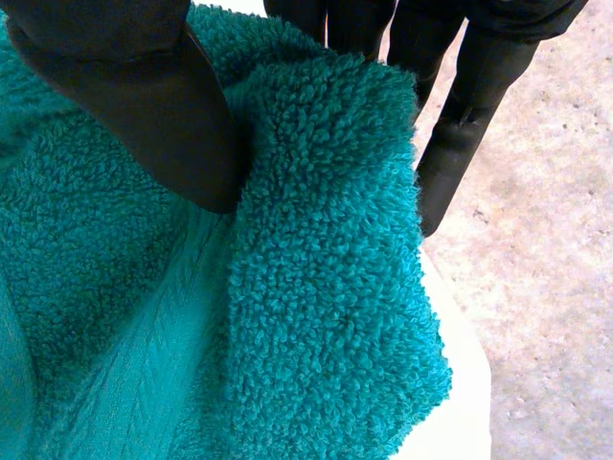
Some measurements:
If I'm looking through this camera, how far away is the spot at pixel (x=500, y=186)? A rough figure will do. approximately 57 cm
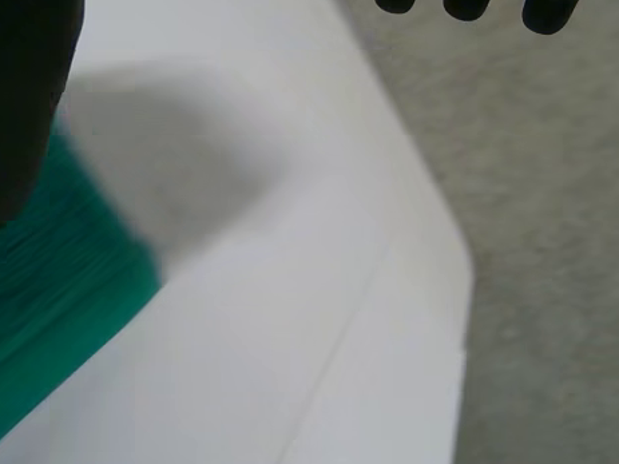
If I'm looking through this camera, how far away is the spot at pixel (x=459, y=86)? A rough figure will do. approximately 53 cm
